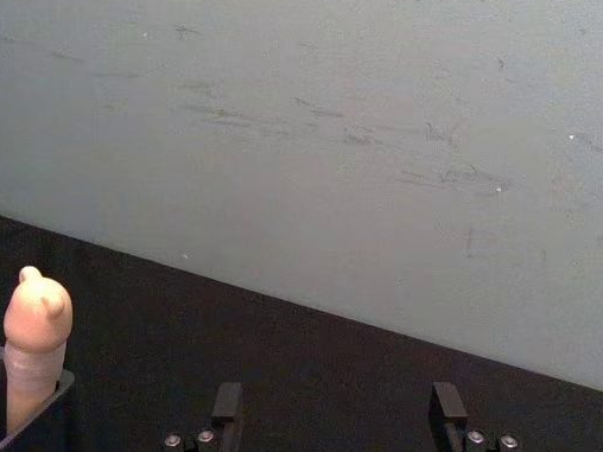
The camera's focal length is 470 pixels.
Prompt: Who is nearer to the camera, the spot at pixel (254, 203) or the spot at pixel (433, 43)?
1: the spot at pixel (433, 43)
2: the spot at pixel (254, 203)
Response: 1

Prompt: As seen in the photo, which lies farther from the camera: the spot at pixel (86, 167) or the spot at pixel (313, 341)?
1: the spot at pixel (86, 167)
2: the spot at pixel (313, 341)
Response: 1

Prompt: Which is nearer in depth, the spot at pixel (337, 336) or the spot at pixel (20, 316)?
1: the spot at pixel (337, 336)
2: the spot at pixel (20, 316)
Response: 2

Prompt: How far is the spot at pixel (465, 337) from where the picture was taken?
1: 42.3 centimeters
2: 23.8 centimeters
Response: 1

